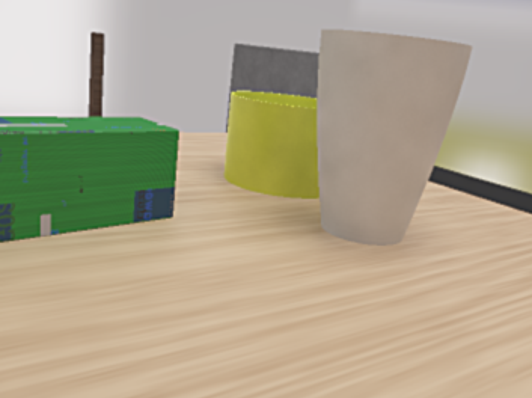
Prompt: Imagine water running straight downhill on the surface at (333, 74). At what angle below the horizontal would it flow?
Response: 84 degrees

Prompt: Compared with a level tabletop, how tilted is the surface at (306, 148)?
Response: 90 degrees

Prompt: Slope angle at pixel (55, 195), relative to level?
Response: 90 degrees

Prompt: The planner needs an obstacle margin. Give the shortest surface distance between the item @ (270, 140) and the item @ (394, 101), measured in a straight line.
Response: 3.1 cm

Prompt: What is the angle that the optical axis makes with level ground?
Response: 15 degrees

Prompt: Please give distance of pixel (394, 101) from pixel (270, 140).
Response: 12.8 cm

